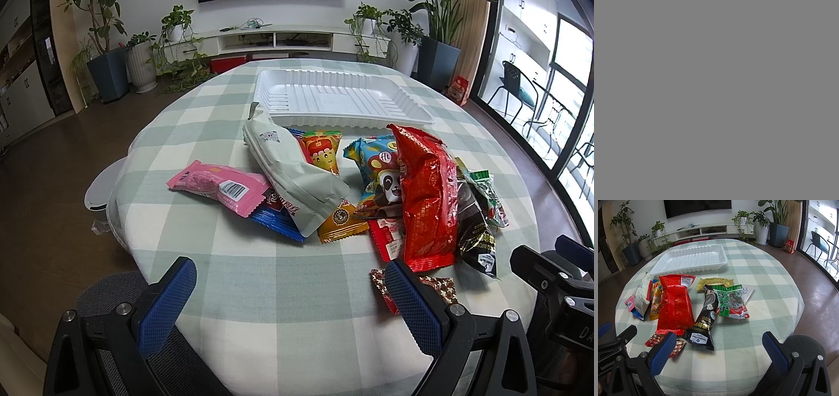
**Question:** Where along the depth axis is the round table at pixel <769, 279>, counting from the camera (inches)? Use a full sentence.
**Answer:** The camera is separated from the round table at pixel <769, 279> by 10.9 inches.

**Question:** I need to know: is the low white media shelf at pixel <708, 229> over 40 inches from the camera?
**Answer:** Yes

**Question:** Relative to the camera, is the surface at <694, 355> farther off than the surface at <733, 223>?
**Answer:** No

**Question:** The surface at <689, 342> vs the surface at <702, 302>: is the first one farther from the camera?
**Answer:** No

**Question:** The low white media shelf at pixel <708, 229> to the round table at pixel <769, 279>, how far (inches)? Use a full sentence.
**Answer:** The Euclidean distance from the low white media shelf at pixel <708, 229> to the round table at pixel <769, 279> measures 80.1 inches.

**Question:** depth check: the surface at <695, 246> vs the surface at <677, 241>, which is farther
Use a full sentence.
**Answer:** Between the surface at <695, 246> and the surface at <677, 241>, the one lying at greater depth is the surface at <677, 241>.

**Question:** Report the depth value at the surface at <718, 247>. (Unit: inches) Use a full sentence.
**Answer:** As far as I can tell, the surface at <718, 247> is 16.4 inches from the camera.

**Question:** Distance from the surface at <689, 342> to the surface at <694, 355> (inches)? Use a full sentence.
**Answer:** In the real scene, the surface at <694, 355> and the surface at <689, 342> are separated by 1.2 inches, point to point.

